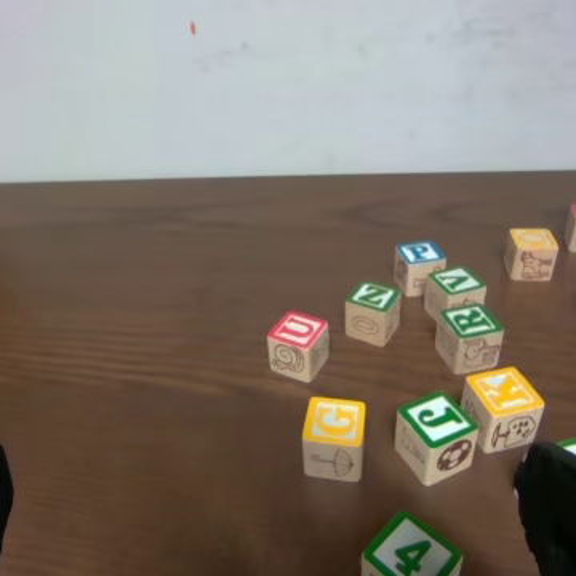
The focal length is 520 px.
finger-to-block at (336,416) gap: 182 mm.
